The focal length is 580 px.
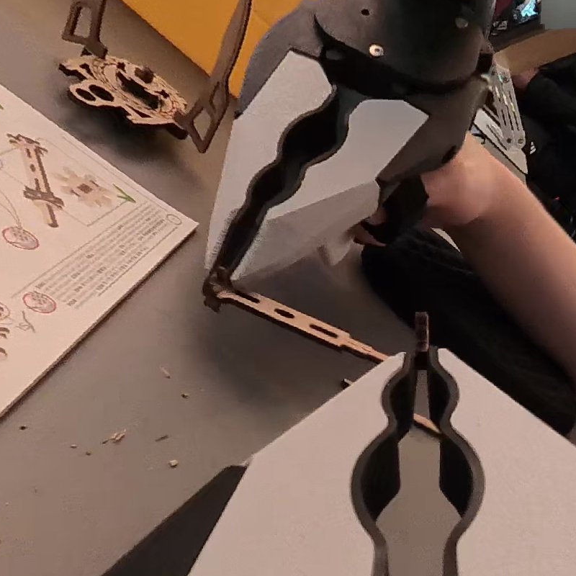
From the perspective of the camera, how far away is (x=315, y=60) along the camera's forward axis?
26.4 centimetres

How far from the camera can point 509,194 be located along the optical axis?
347 mm

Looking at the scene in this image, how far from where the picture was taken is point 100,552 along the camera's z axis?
0.151 m

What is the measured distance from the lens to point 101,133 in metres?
0.303

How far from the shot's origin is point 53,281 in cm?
21.5

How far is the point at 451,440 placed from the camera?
94 millimetres

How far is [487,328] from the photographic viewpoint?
0.361 m
